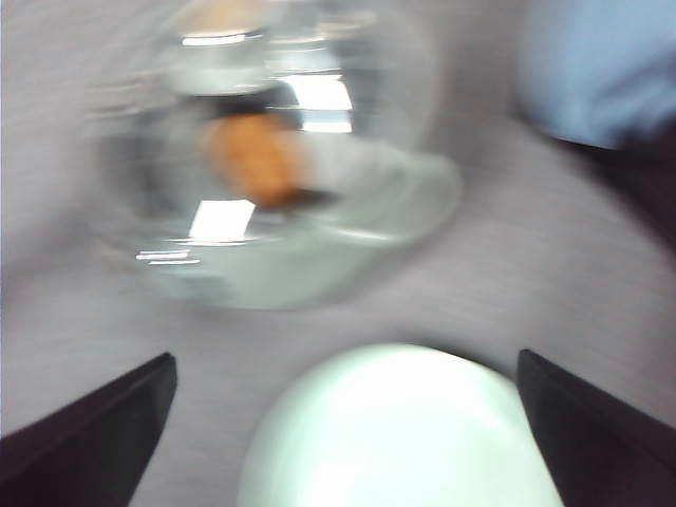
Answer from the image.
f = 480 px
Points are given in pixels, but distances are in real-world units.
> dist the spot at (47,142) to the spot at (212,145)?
0.238 metres
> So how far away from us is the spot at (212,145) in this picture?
0.415 metres
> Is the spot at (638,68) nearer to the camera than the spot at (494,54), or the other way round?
the spot at (638,68)
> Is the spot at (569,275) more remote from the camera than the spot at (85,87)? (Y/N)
N
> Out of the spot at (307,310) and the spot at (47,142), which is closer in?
the spot at (307,310)
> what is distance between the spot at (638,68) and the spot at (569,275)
0.180 metres
